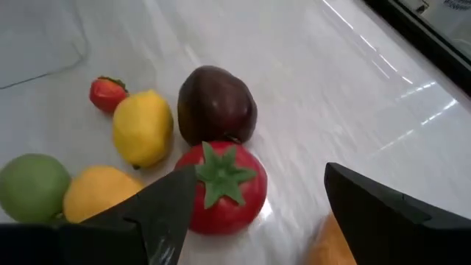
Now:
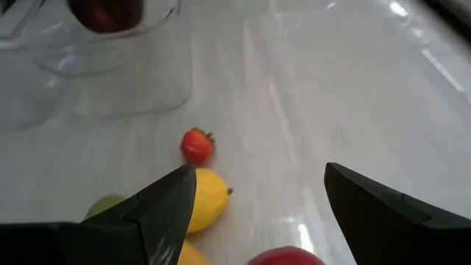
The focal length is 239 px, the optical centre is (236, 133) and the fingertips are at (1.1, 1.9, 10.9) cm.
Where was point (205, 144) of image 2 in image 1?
[116, 90]
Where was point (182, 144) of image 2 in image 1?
[91, 93]
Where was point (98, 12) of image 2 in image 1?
out of view
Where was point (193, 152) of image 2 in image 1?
[104, 99]
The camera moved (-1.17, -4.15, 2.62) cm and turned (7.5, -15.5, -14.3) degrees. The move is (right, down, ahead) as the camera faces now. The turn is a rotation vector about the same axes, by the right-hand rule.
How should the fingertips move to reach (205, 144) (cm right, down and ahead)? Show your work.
In image 1: (116, 90)
Lens distortion: small
Without the rotation = (116, 90) rotated by (-7.5, 15.5, 14.3) degrees = (199, 106)
Parallax in y = 106 - 144 = -38 px
Pixels from centre = 106 - 133 = -27 px
Depth = (focal length · move down - pixels from centre · move ahead) / parallax = (239 · (-4.15) - (-27) · 2.62) / (-38) = (-991.85 - (-70.74)) / (-38) = -921.11 / (-38) = 24.2 cm
Right of the camera = (x - centre x) · depth / focal length = (205 - 236) · 24.2 / 239 = -3.1 cm
Down from the camera = (y - centre y) · depth / focal length = (144 - 133) · 24.2 / 239 = 1.1 cm
Offset = (right, down, depth) - fingertips = (-3.1, 1.1, 24.2) - (1.1, 1.9, 10.9) = (-4.2, -0.8, 13.3) cm
Would the fingertips close on that exact spot? no
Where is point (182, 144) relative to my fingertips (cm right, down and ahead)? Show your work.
In image 1: (91, 93)
Lens distortion: small
Without the rotation = (91, 93) rotated by (-7.5, 15.5, 14.3) degrees = (178, 104)
Parallax in y = 104 - 144 = -40 px
Pixels from centre = 104 - 133 = -29 px
Depth = (focal length · move down - pixels from centre · move ahead) / parallax = (239 · (-4.15) - (-29) · 2.62) / (-40) = (-991.85 - (-75.98)) / (-40) = -915.87 / (-40) = 22.9 cm
Right of the camera = (x - centre x) · depth / focal length = (182 - 236) · 22.9 / 239 = -5.2 cm
Down from the camera = (y - centre y) · depth / focal length = (144 - 133) · 22.9 / 239 = 1.1 cm
Offset = (right, down, depth) - fingertips = (-5.2, 1.1, 22.9) - (1.1, 1.9, 10.9) = (-6.3, -0.8, 12.0) cm
Would the fingertips close on that exact spot? no
